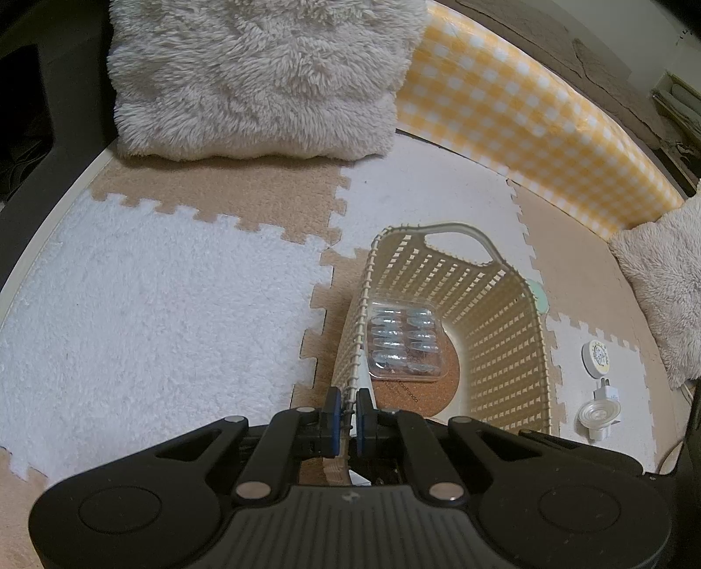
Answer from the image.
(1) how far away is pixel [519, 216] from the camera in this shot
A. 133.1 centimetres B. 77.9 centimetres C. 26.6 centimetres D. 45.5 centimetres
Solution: D. 45.5 centimetres
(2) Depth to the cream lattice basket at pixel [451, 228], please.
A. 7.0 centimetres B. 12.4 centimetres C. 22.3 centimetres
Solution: C. 22.3 centimetres
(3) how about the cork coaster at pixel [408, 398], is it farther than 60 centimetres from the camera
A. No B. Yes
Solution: A. No
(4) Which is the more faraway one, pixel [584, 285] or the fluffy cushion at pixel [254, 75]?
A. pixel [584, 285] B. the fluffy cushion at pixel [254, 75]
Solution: A. pixel [584, 285]
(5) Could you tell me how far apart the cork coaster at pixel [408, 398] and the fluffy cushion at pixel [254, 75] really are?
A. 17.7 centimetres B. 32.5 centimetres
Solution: B. 32.5 centimetres
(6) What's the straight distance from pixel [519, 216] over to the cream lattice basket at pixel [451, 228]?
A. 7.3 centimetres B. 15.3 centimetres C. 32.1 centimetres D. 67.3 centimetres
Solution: C. 32.1 centimetres
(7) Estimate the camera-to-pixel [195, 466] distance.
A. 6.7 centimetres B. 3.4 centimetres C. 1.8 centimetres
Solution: A. 6.7 centimetres
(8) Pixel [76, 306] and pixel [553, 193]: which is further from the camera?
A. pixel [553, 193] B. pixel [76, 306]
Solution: A. pixel [553, 193]
